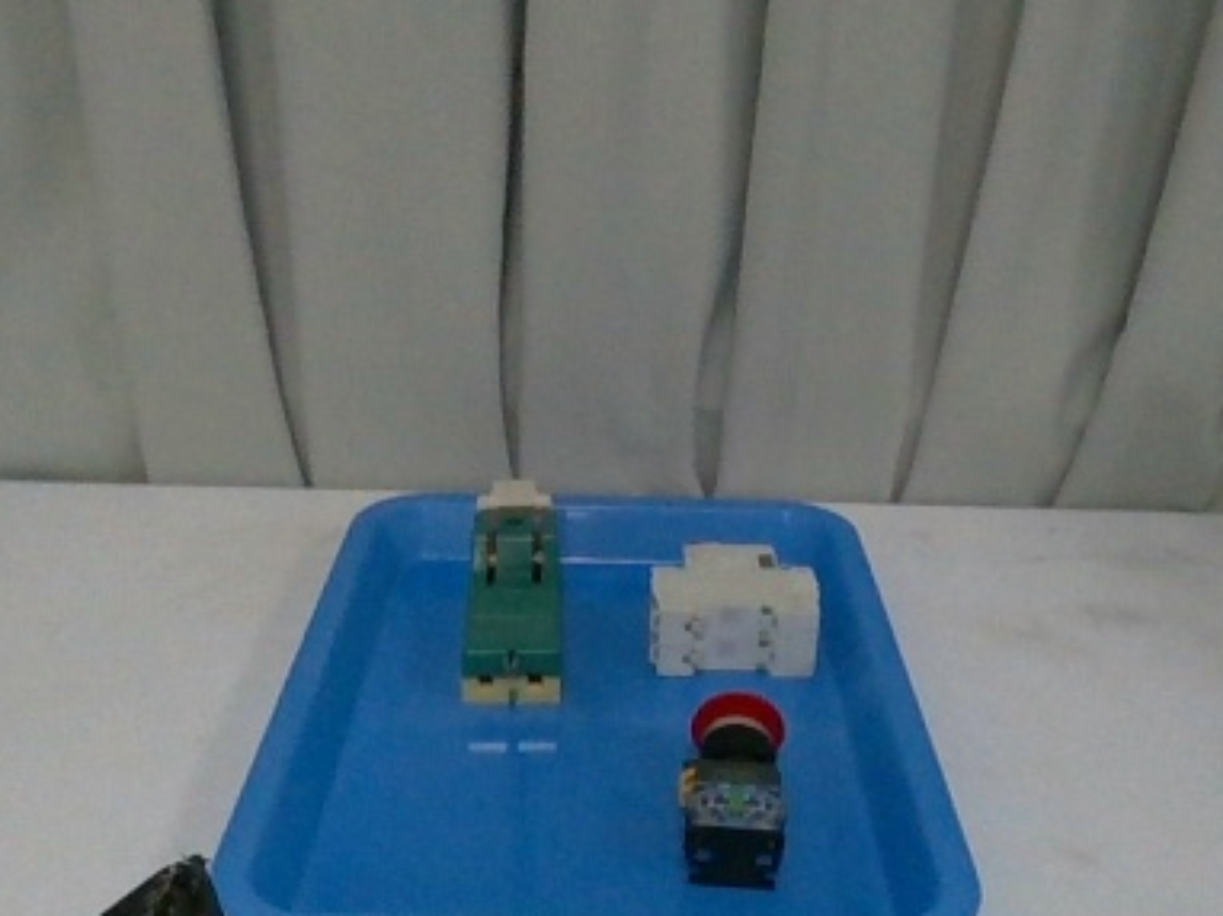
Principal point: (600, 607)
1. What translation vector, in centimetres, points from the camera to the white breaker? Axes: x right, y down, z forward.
(6.1, -0.1, 58.1)
